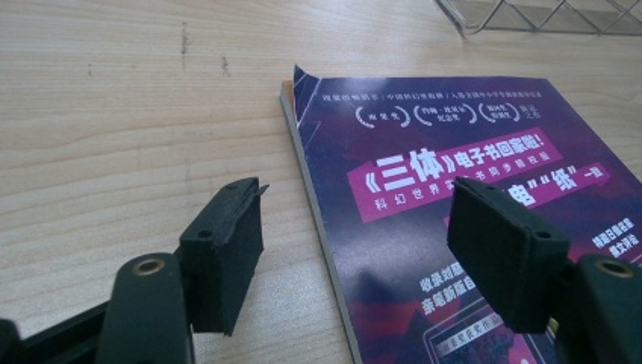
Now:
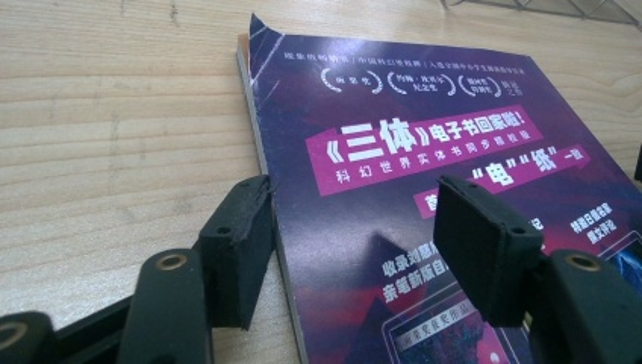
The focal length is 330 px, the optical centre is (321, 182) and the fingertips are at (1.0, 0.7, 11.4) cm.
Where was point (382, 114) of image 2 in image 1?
[411, 145]
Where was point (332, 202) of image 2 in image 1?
[373, 228]
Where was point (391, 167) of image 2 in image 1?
[422, 194]
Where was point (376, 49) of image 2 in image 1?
[401, 85]
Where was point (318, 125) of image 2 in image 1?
[357, 159]
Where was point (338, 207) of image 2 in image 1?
[379, 231]
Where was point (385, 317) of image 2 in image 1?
[425, 327]
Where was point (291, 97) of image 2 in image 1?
[332, 136]
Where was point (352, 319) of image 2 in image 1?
[396, 329]
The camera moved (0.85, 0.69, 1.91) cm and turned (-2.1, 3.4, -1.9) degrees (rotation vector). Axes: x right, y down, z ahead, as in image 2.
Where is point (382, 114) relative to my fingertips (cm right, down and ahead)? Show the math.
In image 1: (411, 145)
Lens distortion: small
Without the rotation = (411, 145) rotated by (2.1, -3.4, 1.9) degrees = (392, 136)
Parallax in y = 136 − 114 = 22 px
Pixels from centre = 136 − 182 = -46 px
Depth = (focal length × move down − pixels from centre × move ahead) / parallax = (330 × 0.69 − (-46) × 1.91) / 22 = (227.7 − (-87.86)) / 22 = 315.56 / 22 = 14.3 cm
Right of the camera = (x − centre x) × depth / focal length = (382 − 321) × 14.3 / 330 = 2.6 cm
Down from the camera = (y − centre y) × depth / focal length = (114 − 182) × 14.3 / 330 = -2.9 cm
From the fingertips = (right, down, depth) − fingertips = (2.6, -2.9, 14.3) − (1.0, 0.7, 11.4) = (1.6, -3.6, 2.9) cm
Between the fingers? no
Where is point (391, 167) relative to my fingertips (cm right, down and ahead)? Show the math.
In image 1: (422, 194)
Lens distortion: small
Without the rotation = (422, 194) rotated by (2.1, -3.4, 1.9) degrees = (401, 185)
Parallax in y = 185 − 167 = 18 px
Pixels from centre = 185 − 182 = 3 px
Depth = (focal length × move down − pixels from centre × move ahead) / parallax = (330 × 0.69 − 3 × 1.91) / 18 = (227.7 − 5.73) / 18 = 221.97 / 18 = 12.3 cm
Right of the camera = (x − centre x) × depth / focal length = (391 − 321) × 12.3 / 330 = 2.6 cm
Down from the camera = (y − centre y) × depth / focal length = (167 − 182) × 12.3 / 330 = -0.6 cm
From the fingertips = (right, down, depth) − fingertips = (2.6, -0.6, 12.3) − (1.0, 0.7, 11.4) = (1.6, -1.3, 0.9) cm
Between the fingers? maybe
